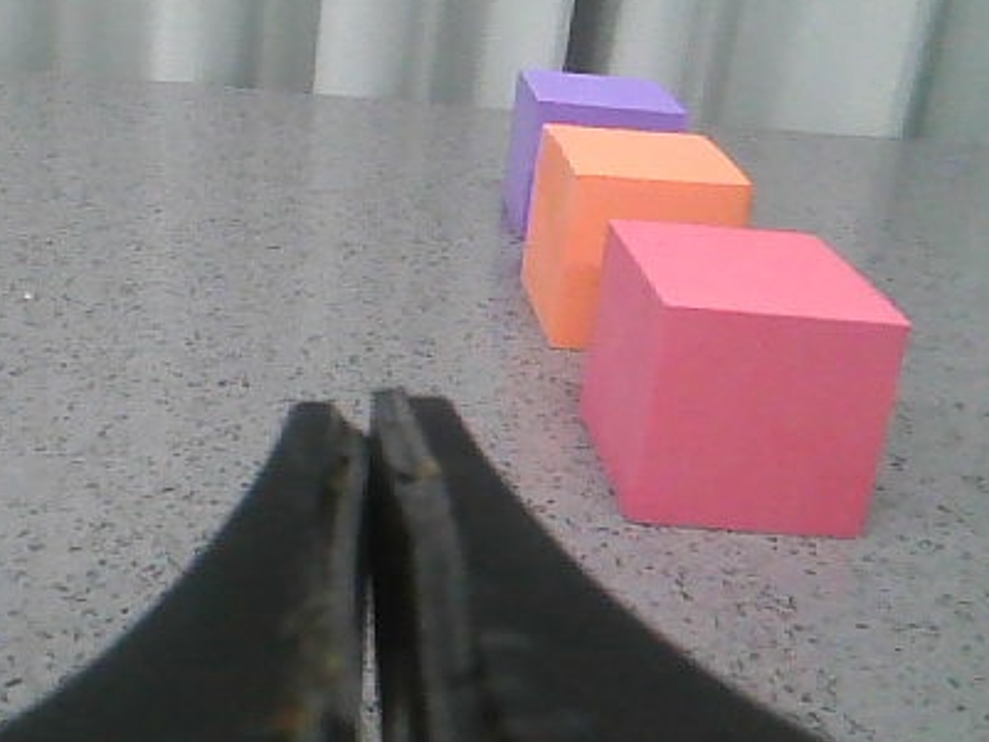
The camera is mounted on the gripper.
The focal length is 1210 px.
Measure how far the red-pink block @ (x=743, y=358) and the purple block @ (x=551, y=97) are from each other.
215 millimeters
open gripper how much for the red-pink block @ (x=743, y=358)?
84 millimeters
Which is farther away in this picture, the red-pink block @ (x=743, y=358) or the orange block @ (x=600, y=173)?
the orange block
